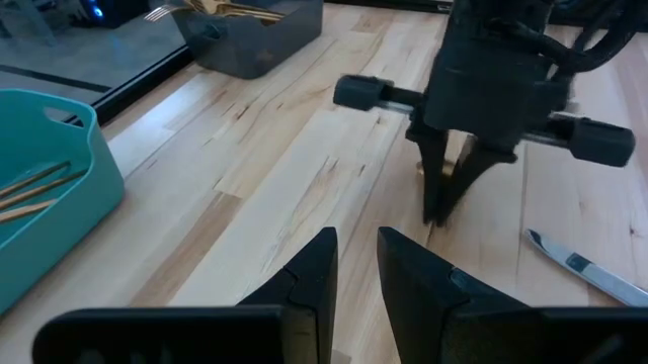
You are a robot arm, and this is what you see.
Query: Compute the lateral displacement of the knife at (x=609, y=282) from the center of the fingertips.
Result: Lining my fingers up with the knife at (x=609, y=282) takes a sideways move of 176 mm right.
Query: The knife at (x=609, y=282) — how far ahead of the fingertips along the approach axis?
Result: In the pointing direction, the distance still to close between the jaws and the knife at (x=609, y=282) is 85 mm.
Query: Operator here: in the gripper camera, should I jog up or down to aim at the knife at (x=609, y=282)?
Result: From the wrist cam's viewpoint, getting the tool on the knife at (x=609, y=282) means going down.
